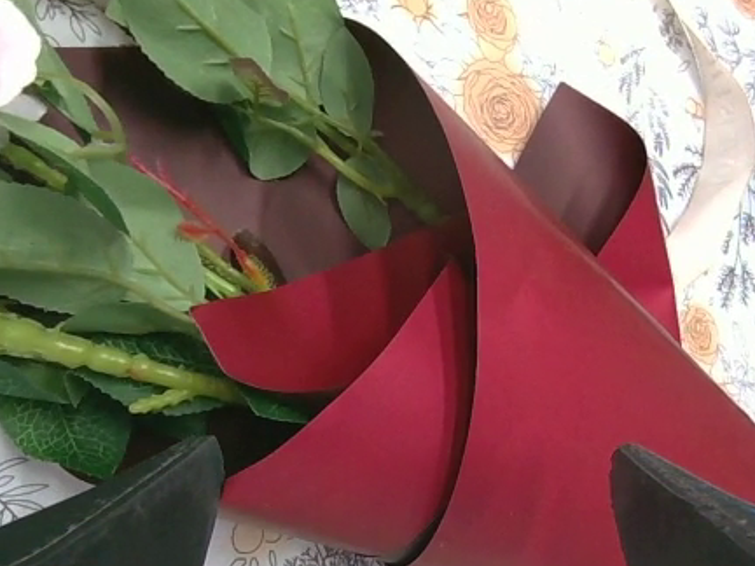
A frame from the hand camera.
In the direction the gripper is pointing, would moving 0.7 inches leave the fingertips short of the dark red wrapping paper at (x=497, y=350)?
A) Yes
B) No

A

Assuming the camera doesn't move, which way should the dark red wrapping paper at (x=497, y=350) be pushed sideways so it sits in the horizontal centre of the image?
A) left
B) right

A

